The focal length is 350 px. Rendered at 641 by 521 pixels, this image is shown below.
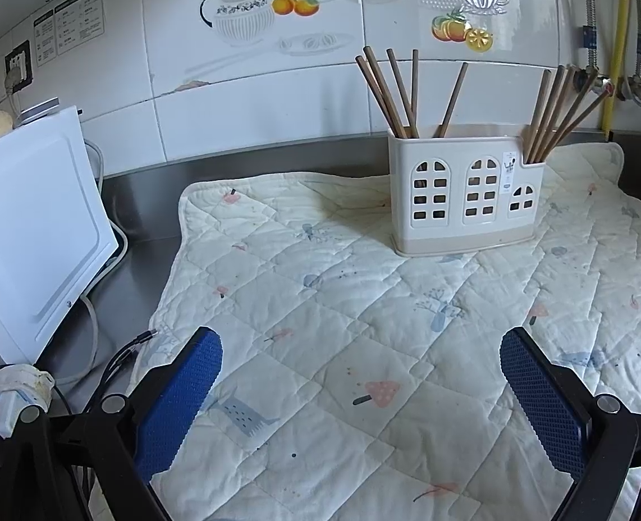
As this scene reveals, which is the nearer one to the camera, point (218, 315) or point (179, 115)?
point (218, 315)

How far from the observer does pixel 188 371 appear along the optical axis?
0.299 feet

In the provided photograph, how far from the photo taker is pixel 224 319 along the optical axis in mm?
351

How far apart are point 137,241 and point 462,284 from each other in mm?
525

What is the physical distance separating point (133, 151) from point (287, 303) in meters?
0.381

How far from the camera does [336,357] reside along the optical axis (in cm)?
29.0

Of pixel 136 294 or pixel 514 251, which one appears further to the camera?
pixel 136 294

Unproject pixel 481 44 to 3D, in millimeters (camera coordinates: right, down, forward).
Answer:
(236, -324, 403)

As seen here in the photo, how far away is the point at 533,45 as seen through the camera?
39.3cm

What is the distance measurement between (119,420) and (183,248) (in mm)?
459

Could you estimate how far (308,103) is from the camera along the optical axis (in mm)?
465

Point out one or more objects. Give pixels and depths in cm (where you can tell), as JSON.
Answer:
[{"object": "white appliance", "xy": [15, 234]}, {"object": "quilted mat", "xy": [358, 347], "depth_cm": 29.8}, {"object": "white utensil holder", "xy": [465, 195], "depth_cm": 35.9}]

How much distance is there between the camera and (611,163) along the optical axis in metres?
0.454

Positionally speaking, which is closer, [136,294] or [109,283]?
[136,294]

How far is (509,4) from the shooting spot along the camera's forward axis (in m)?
0.360

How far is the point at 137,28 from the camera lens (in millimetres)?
387

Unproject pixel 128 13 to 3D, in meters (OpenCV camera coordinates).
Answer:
(-0.314, -0.365, 0.370)

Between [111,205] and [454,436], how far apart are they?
60.7cm
